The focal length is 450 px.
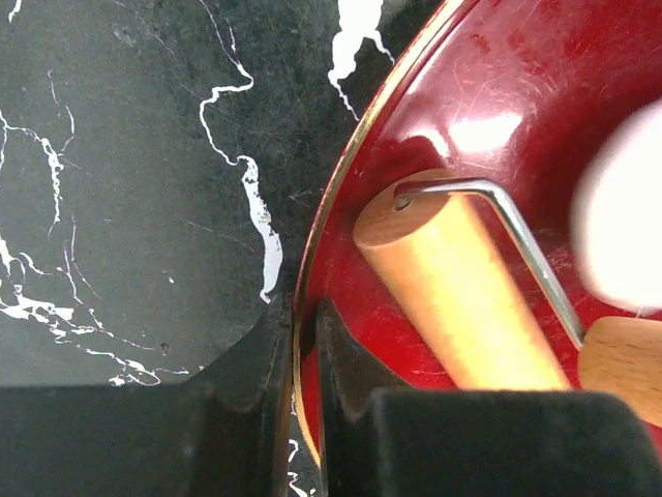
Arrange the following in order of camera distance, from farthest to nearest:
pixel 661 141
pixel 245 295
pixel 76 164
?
1. pixel 245 295
2. pixel 76 164
3. pixel 661 141

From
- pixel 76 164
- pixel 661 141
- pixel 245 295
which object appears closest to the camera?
pixel 661 141

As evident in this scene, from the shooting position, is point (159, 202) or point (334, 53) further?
point (159, 202)

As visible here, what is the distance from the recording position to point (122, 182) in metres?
0.131

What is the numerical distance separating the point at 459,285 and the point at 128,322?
0.117 m

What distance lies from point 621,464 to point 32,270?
168 millimetres

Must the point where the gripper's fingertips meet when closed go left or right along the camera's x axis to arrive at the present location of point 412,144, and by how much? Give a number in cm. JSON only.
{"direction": "right", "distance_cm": 3.1}

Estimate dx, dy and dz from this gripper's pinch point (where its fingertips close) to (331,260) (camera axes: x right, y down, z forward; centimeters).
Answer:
(0.9, -1.6, -1.8)

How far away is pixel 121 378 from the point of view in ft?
0.570

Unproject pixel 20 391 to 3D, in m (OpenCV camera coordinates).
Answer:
(-0.024, 0.011, 0.032)

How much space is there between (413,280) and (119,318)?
0.357 ft

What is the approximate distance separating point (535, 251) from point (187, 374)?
132 mm

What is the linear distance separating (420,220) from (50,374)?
158mm

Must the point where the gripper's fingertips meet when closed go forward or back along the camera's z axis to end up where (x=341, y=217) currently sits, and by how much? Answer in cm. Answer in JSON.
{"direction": "back", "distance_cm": 2.2}

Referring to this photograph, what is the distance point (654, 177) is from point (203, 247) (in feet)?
0.408

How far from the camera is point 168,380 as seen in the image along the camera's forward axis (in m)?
0.174

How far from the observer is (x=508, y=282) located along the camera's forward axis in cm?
12.0

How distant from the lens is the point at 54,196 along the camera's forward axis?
0.133 meters

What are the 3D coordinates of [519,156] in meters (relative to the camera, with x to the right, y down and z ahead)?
(0.051, -0.025, 0.124)

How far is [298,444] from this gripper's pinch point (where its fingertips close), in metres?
0.080

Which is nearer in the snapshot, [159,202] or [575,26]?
[575,26]

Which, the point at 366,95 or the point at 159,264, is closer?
the point at 366,95

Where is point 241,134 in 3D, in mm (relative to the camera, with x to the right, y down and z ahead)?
(-25, -32, 125)

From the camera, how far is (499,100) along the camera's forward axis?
117 millimetres

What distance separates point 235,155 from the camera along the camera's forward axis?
5.04 inches

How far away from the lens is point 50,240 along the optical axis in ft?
0.463

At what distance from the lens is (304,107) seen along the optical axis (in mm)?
122
